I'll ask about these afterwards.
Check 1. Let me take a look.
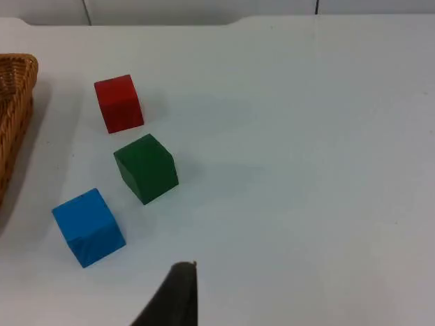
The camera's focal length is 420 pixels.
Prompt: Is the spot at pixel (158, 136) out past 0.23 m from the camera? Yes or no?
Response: Yes.

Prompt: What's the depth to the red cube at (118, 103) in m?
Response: 0.538

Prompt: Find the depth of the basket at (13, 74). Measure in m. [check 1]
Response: 0.594

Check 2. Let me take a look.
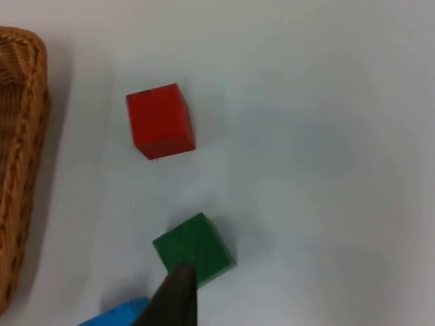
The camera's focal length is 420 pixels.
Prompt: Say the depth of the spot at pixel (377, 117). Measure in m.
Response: 0.407

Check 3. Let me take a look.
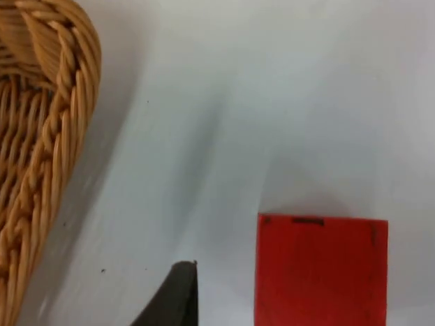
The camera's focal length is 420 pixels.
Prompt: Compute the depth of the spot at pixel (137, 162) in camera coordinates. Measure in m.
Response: 0.226

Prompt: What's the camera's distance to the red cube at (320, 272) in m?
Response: 0.164

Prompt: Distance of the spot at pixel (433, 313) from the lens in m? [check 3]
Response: 0.205

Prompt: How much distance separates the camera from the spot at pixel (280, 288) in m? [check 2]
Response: 0.374

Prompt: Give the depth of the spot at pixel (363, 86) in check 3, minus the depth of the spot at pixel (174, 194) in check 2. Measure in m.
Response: -0.190

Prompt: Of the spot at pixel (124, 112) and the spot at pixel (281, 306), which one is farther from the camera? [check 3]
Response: spot at pixel (124, 112)

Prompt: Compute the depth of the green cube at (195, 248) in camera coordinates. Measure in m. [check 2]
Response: 0.343

